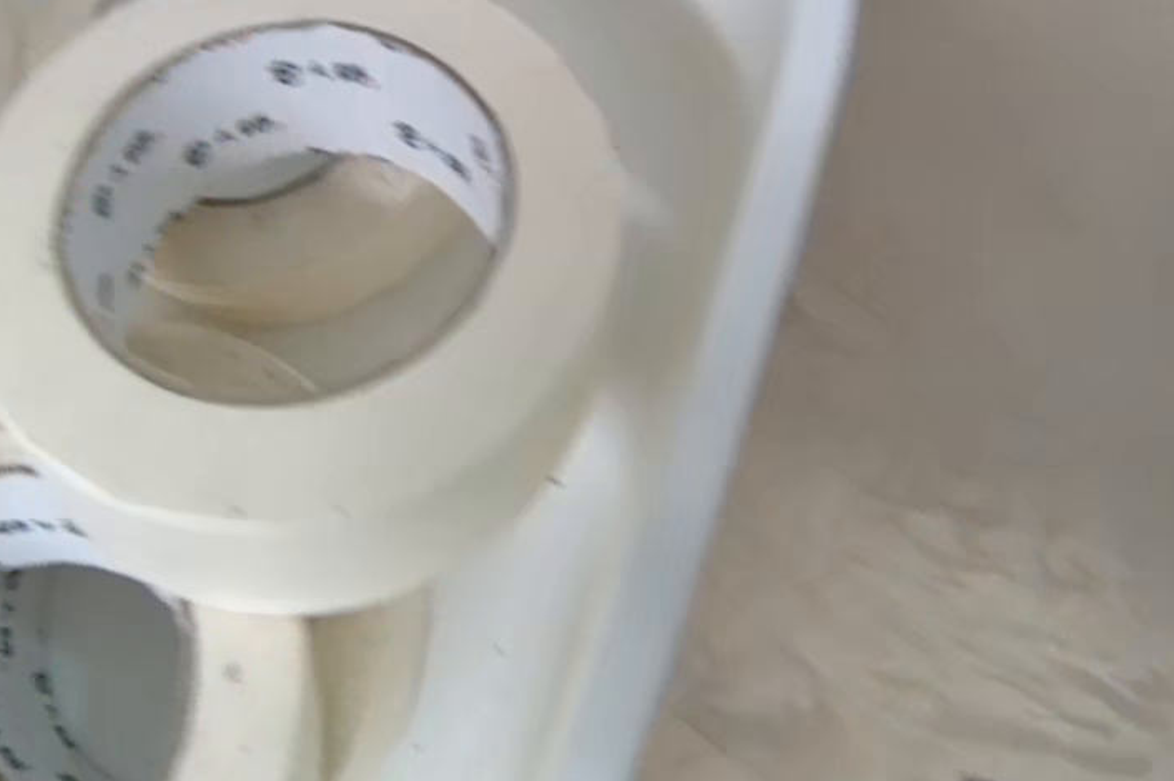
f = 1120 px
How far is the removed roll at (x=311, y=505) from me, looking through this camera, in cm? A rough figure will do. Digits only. 17
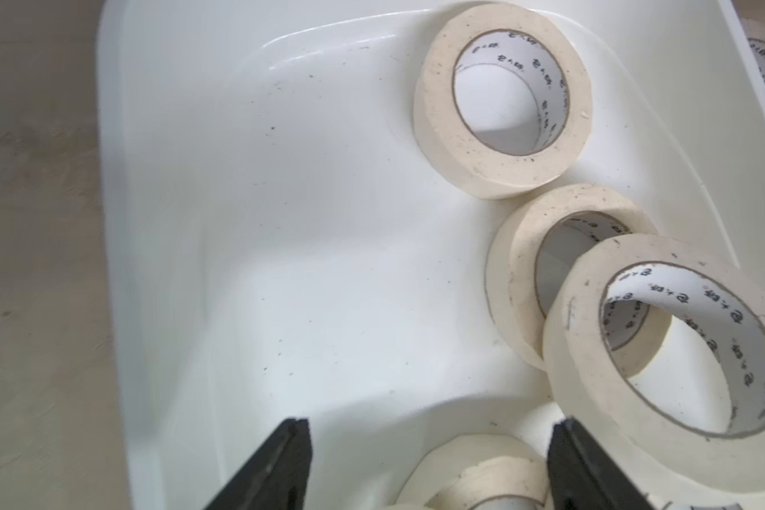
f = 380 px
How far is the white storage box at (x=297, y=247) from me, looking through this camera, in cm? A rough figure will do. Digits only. 23
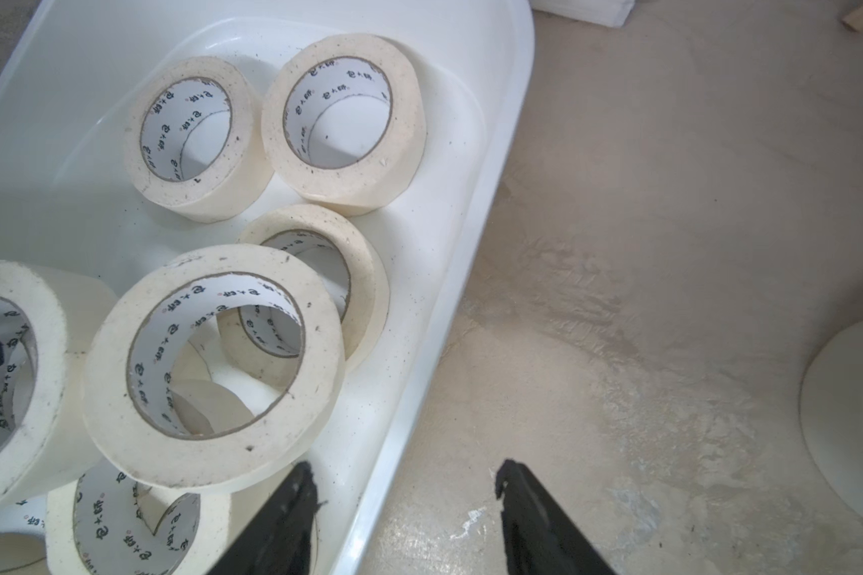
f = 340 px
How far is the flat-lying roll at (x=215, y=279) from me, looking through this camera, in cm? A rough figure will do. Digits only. 19
